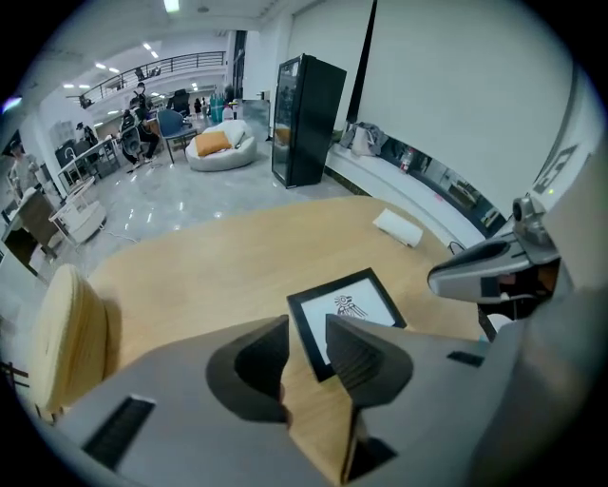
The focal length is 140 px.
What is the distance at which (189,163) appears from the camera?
1295 millimetres

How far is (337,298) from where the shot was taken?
0.625 feet

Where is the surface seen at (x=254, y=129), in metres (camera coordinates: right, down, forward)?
(-0.908, -2.082, 2.119)

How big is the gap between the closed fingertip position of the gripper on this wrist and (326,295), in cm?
8.5

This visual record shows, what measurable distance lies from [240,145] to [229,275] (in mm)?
1817

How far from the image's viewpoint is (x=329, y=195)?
1291mm

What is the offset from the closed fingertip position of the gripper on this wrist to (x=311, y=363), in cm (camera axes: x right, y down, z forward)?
(0.0, 8.3, 2.5)

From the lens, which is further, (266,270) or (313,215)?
(313,215)

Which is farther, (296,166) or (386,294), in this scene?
(296,166)

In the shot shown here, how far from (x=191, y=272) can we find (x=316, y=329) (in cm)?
20.5

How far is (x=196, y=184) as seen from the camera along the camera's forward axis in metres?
1.17

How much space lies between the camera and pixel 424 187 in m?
0.92

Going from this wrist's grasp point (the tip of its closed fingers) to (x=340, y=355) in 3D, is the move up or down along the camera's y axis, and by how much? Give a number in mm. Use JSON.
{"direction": "down", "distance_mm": 19}

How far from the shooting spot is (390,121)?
0.92m

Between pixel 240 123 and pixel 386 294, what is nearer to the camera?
pixel 386 294

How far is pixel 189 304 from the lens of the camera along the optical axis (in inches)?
6.30

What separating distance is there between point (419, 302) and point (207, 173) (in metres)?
1.91

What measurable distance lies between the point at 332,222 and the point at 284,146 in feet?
3.48

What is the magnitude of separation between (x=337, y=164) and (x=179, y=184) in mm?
1697

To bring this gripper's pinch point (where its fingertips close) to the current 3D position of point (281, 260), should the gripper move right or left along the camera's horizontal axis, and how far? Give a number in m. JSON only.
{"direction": "left", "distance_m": 0.045}

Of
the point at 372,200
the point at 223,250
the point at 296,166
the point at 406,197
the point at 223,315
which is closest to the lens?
the point at 223,315

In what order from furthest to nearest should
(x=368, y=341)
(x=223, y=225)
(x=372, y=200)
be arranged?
(x=372, y=200) → (x=223, y=225) → (x=368, y=341)

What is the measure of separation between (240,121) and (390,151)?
1.87m

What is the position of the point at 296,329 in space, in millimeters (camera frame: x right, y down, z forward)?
(-9, 105, 160)

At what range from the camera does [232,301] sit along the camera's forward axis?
17.7 centimetres

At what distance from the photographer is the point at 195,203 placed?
98.4 centimetres

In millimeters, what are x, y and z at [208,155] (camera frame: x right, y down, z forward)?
(-1033, -960, 1233)
